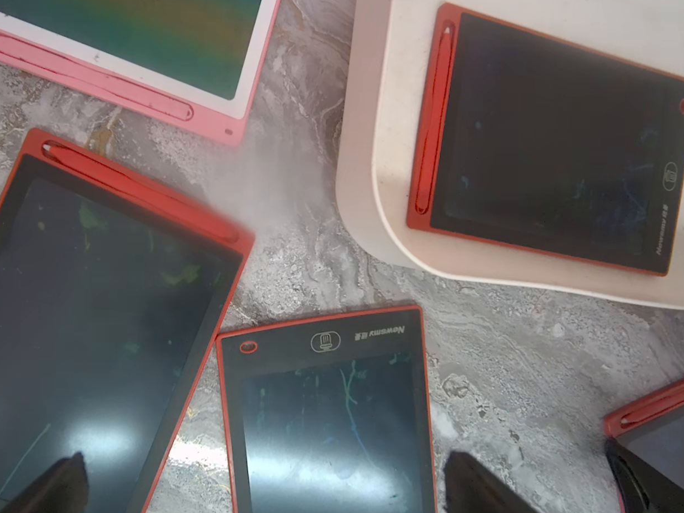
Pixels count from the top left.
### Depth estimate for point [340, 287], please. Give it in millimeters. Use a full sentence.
The distance between the lens and point [340, 287] is 260 mm.

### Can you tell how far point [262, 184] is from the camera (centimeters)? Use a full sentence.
The distance between the lens and point [262, 184] is 23.9 cm.

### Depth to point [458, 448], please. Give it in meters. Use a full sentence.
The estimated depth of point [458, 448] from the camera is 0.297 m.

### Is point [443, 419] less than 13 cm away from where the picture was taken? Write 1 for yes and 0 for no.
0

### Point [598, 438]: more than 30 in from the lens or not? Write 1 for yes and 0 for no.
0

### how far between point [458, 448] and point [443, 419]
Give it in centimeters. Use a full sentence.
In the real scene, point [458, 448] and point [443, 419] are separated by 2.4 cm, point to point.

